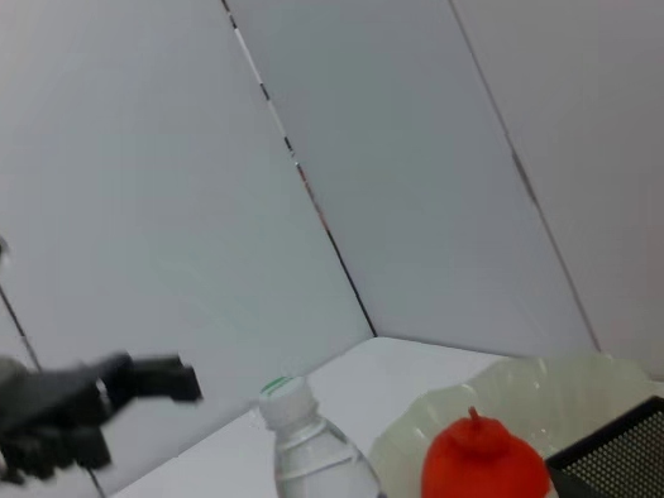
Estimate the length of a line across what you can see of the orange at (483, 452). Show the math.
Physical size ≈ 7.3 cm
Opposite edges: (426, 452), (536, 452)
Size in pixels = 536 - 426 = 110 px
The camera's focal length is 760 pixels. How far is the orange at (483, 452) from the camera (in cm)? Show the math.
Depth = focal length · physical size / size in pixels = 760 · 7.3 / 110 = 50.4 cm
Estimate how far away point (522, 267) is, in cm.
71.4
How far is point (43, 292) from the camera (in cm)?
89.8
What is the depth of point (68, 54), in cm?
92.0
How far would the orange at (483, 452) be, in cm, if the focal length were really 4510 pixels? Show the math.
Depth = focal length · physical size / size in pixels = 4510 · 7.3 / 110 = 299.3 cm
